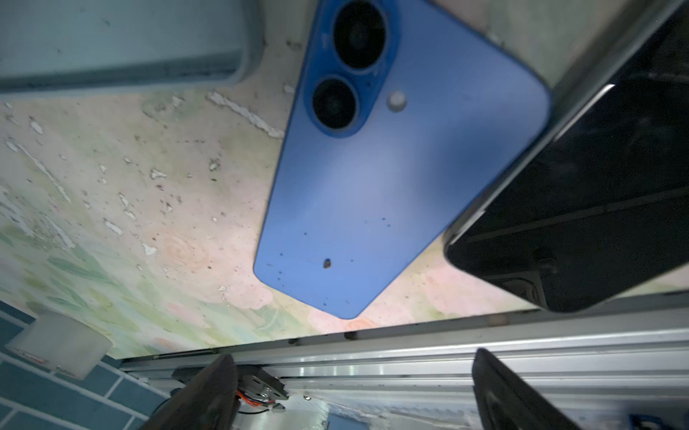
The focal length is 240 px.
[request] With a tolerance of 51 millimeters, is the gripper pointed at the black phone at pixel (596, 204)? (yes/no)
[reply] no
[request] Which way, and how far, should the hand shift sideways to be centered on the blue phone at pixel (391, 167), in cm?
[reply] 1.6 centimeters right
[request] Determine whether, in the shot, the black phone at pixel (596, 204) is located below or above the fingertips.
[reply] above
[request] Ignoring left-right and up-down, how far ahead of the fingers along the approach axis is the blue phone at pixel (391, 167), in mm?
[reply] 25 millimeters
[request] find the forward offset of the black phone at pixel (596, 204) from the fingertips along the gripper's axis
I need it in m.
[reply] 0.012 meters
